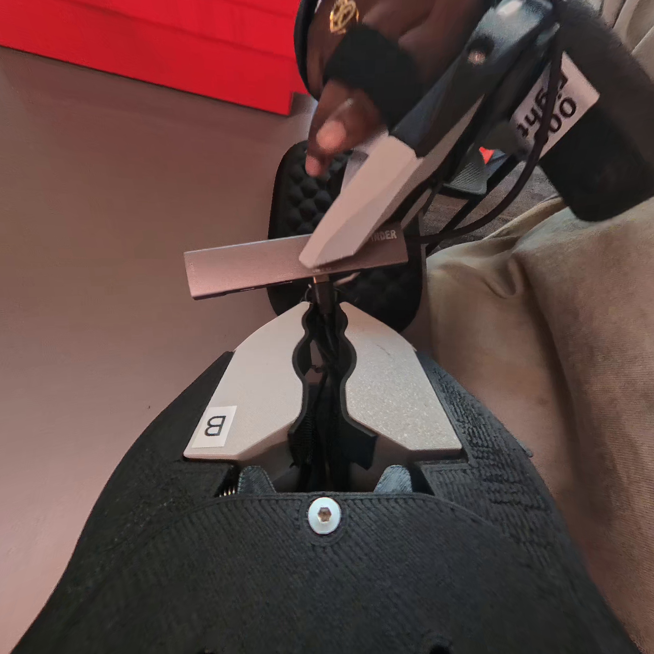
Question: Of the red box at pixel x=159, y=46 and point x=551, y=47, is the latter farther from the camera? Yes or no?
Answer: no

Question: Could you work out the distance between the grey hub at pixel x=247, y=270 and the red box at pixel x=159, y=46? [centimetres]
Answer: approx. 24.4 cm

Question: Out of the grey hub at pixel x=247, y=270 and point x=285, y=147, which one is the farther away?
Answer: point x=285, y=147

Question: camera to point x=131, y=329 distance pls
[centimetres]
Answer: approx. 19.0 cm

